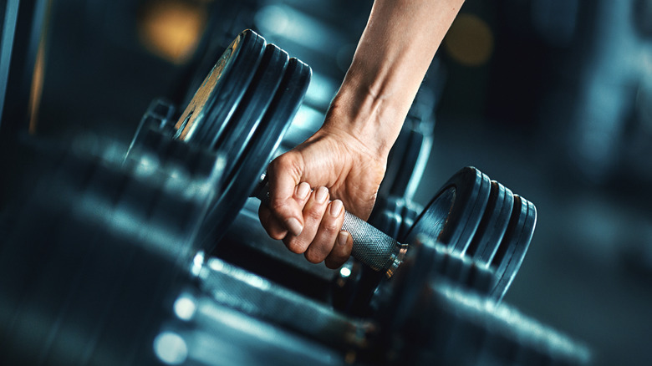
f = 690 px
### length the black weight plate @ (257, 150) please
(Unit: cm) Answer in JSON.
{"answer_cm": 15.9}

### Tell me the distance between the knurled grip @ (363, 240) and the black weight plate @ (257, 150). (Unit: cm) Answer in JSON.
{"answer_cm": 11.4}

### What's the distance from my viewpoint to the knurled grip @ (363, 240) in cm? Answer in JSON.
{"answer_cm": 56.2}

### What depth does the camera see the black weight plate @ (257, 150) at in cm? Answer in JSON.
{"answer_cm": 52.8}

